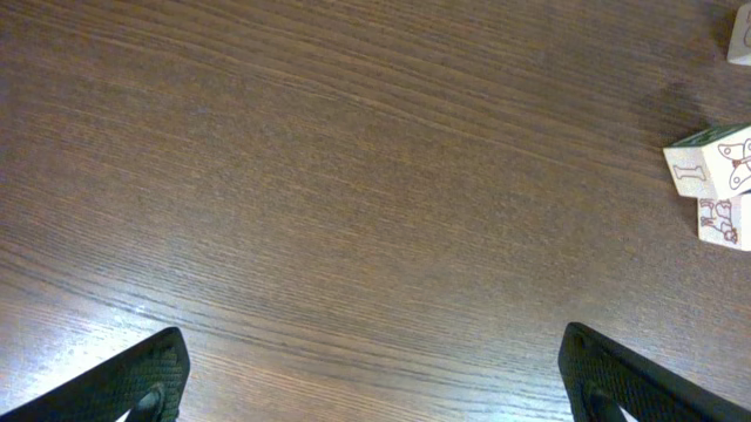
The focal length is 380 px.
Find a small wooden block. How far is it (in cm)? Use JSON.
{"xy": [723, 212], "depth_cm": 20.5}
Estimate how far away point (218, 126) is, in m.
0.230
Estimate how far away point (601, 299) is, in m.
0.236
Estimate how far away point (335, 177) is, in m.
0.232
